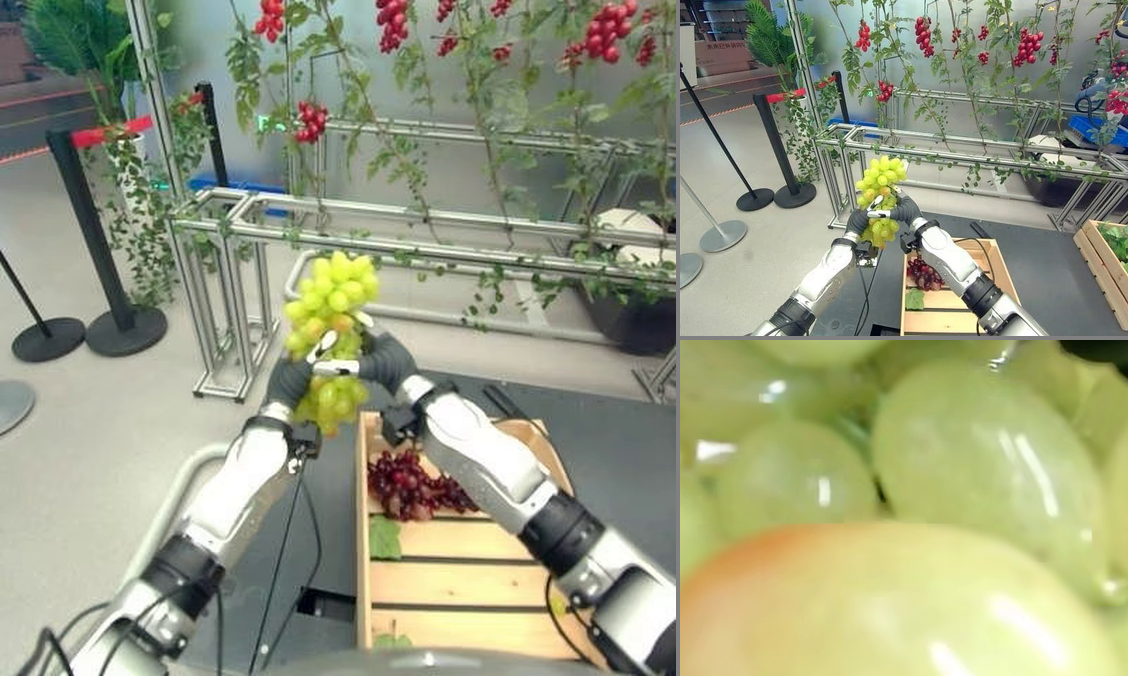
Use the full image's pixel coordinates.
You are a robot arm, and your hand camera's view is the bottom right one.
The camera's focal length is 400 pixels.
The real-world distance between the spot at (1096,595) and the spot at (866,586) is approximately 4.7 centimeters.
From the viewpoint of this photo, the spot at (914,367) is 7.4 centimeters away.
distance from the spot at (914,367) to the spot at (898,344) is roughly 0.5 centimeters
